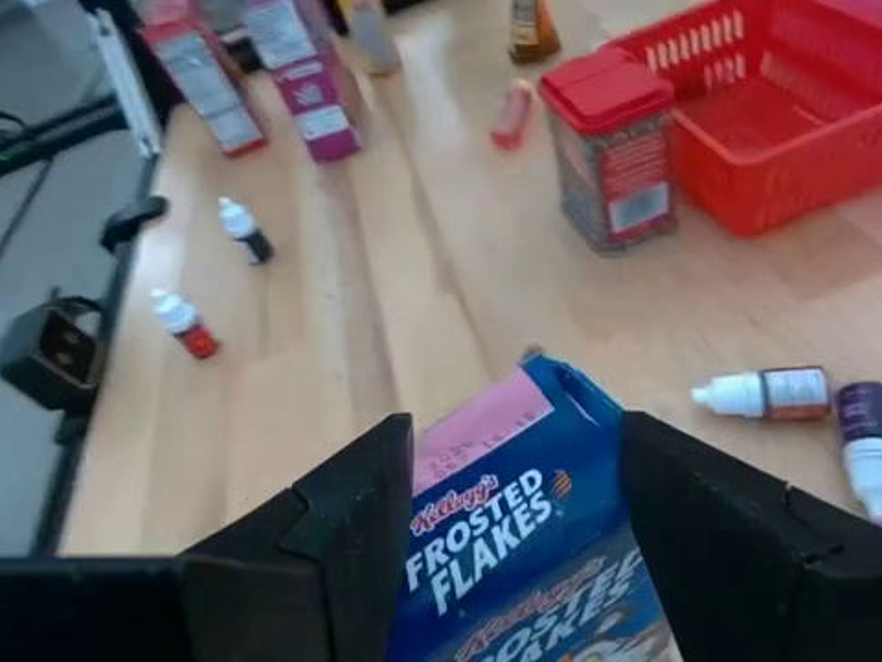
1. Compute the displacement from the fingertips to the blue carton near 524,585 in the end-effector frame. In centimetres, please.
Shift 0.1 centimeters right, 1.7 centimeters down and 2.0 centimeters back.
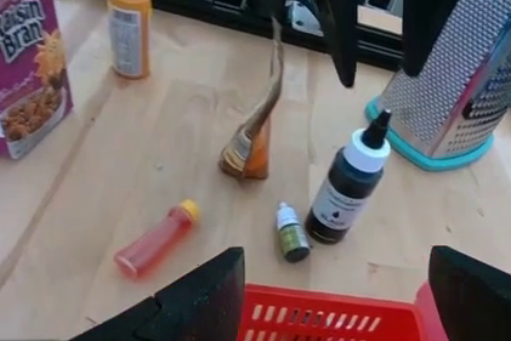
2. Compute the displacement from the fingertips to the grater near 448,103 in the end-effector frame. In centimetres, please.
Shift 13.2 centimeters right, 0.7 centimeters up and 28.1 centimeters forward.
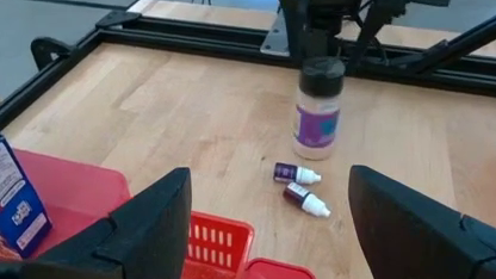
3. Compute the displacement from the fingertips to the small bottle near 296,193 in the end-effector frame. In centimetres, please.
Shift 5.2 centimeters right, 15.0 centimeters down and 23.3 centimeters forward.
